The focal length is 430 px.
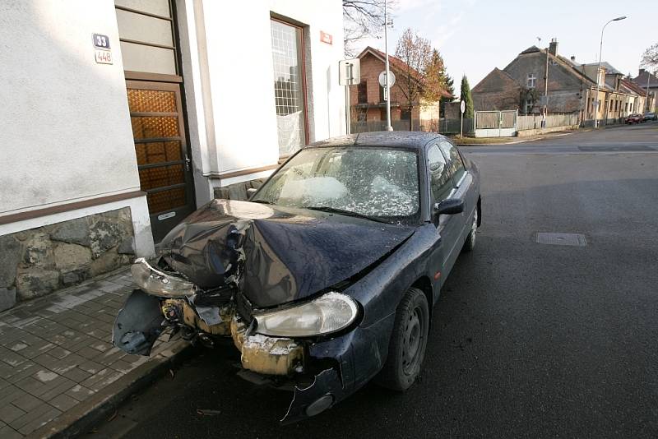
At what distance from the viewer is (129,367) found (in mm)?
3234

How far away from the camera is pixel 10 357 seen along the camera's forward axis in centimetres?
344

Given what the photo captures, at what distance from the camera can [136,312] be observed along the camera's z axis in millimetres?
2971

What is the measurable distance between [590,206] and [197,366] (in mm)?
7846

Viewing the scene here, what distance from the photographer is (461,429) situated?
2.59 m

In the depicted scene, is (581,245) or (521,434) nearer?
(521,434)

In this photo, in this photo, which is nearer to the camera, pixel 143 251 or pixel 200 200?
pixel 143 251

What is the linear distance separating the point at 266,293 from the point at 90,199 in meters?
3.43

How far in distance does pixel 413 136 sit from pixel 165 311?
284 centimetres

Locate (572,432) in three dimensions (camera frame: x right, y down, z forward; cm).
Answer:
(142, 124, 252)

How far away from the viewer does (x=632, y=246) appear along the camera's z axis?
5.86 meters

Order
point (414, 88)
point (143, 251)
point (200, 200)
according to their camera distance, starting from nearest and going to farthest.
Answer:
point (143, 251), point (200, 200), point (414, 88)

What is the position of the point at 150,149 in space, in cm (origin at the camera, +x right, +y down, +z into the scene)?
(-244, -96, 591)

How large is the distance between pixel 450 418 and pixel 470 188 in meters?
3.08

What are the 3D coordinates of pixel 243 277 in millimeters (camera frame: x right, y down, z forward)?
(-502, 339, 2535)

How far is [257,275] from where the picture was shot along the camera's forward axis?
8.11ft

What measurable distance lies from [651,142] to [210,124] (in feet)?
81.5

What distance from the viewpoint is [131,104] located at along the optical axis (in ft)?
18.3

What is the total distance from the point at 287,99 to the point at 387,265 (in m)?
6.94

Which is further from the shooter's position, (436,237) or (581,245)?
(581,245)

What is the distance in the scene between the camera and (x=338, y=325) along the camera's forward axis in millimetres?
2303

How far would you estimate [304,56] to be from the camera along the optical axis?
9.27m

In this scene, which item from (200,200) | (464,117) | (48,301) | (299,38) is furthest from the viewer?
(464,117)
